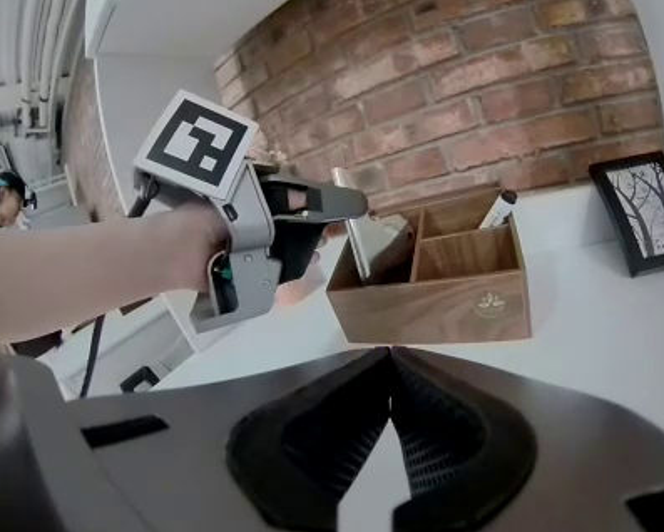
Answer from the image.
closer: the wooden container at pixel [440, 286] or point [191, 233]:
point [191, 233]
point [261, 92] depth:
18.9 inches
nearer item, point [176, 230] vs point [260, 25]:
point [176, 230]
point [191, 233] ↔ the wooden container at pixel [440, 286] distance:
7.6 inches
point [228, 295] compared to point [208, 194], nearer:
point [208, 194]
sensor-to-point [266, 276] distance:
7.7 inches
